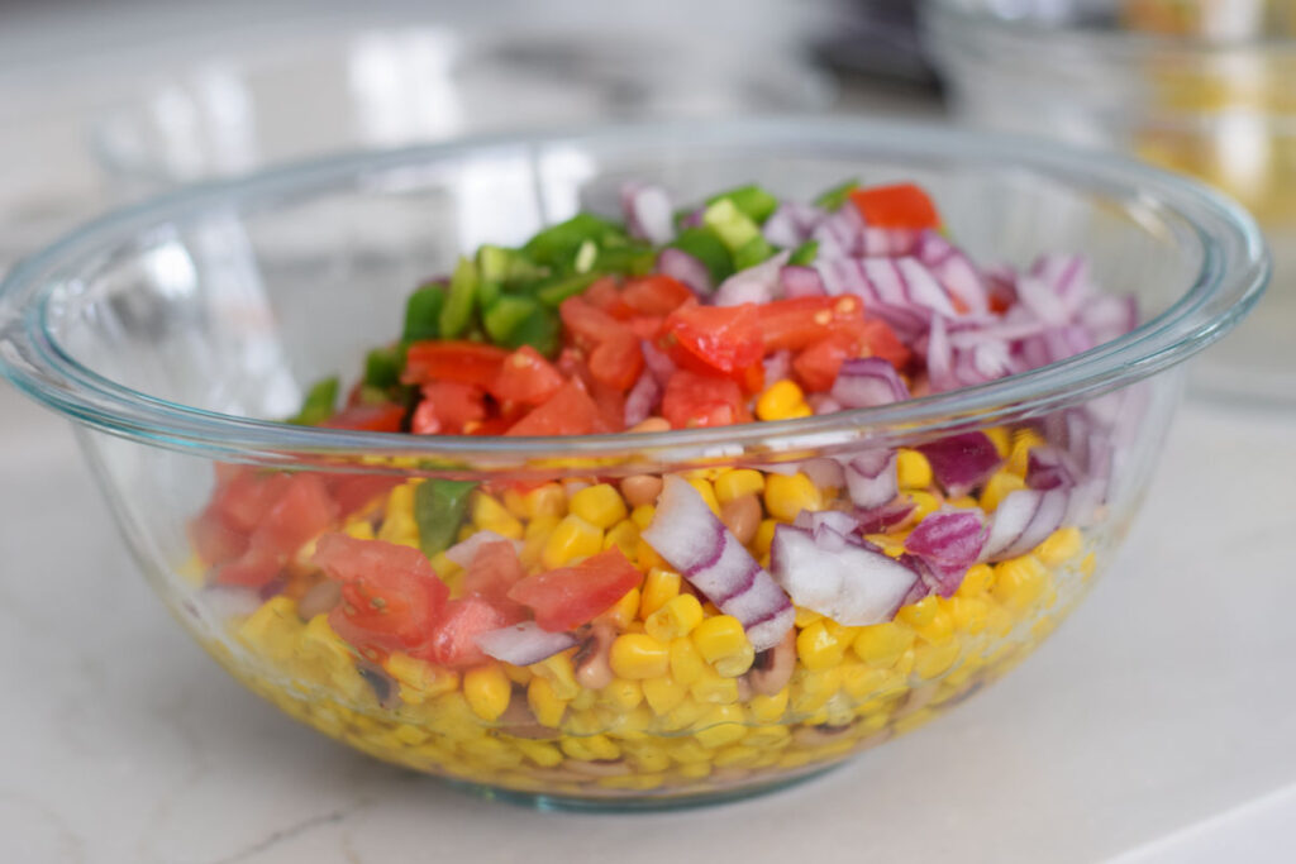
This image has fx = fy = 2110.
(1) wondering how long the sliced red onion seen at (718, 563) is
Measure in centimetres.
Solution: 3.3
(2) What's the range from the camera to the chopped green pepper seen at (439, 511) (centimetres)?
Solution: 38.6
(3) Could you tell me the width of the chopped green pepper seen at (439, 511) (centimetres)?
Solution: 0.9
(4) Looking at the sliced red onion seen at (718, 563), how wide is it (centimetres)?
Solution: 1.1
(5) I need the length of the chopped green pepper seen at (439, 511). Measure in centimetres.
Solution: 1.4
(6) Please give distance of the diced tomato seen at (577, 590) from the chopped green pepper seen at (439, 511). Measure in centimetres.
Solution: 3.0
